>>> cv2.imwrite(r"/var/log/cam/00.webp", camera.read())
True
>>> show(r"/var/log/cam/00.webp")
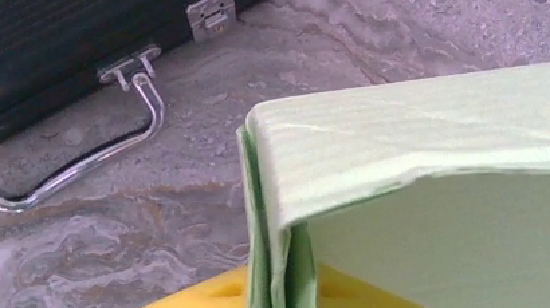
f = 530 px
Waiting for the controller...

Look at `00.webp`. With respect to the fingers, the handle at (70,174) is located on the left.
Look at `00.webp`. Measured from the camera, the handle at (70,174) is 11.0 in away.
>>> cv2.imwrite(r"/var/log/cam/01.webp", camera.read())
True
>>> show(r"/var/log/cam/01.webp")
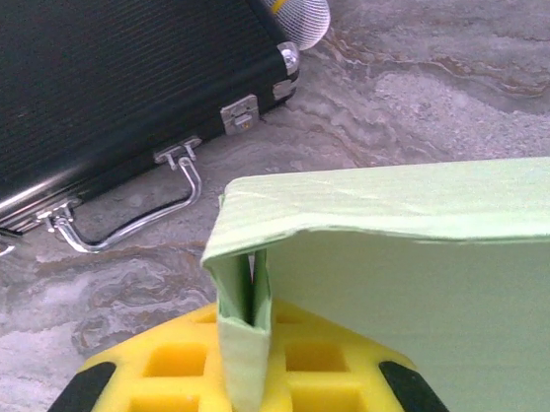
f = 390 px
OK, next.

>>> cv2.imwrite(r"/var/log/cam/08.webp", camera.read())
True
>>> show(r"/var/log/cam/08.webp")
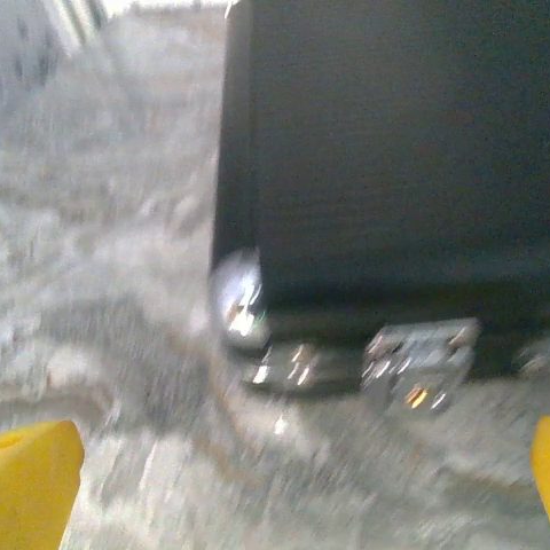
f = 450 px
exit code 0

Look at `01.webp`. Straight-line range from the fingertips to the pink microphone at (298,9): 9.8 in.
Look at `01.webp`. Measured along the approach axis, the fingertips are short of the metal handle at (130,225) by 6.7 in.
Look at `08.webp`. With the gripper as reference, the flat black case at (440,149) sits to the right.
